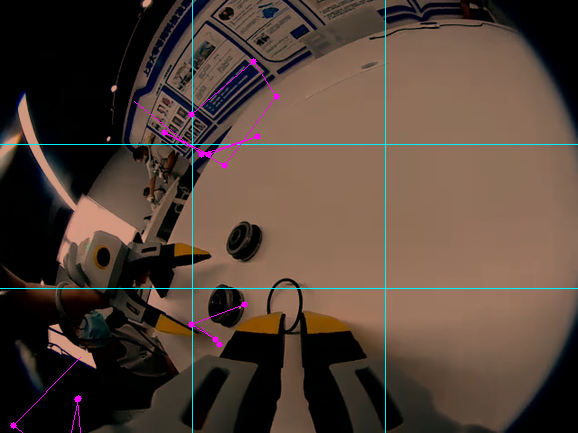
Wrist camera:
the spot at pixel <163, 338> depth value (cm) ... 26.2
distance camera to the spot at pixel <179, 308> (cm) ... 26.4
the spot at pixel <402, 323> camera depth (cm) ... 8.4
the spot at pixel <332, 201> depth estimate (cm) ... 16.7
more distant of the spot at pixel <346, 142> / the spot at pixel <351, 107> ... spot at pixel <351, 107>
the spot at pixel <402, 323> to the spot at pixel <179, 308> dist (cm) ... 32.7
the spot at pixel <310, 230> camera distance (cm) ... 16.8
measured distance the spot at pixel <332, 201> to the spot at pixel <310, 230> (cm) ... 3.3
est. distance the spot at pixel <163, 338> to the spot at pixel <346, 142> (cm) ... 45.5
